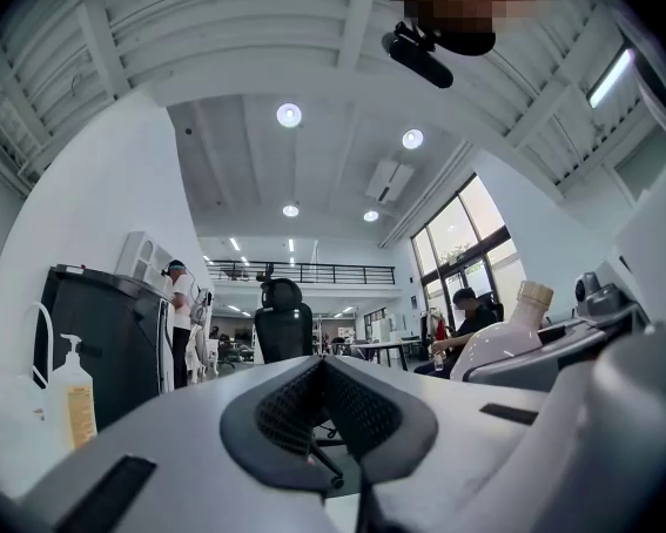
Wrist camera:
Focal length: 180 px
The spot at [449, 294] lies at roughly 4486 millimeters from the camera.
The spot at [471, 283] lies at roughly 3831 millimeters from the camera.
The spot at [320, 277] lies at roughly 6165 millimeters from the camera.
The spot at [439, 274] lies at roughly 4778 millimeters from the camera.
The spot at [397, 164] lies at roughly 4240 millimeters from the camera.
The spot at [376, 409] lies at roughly 61 millimeters from the camera.
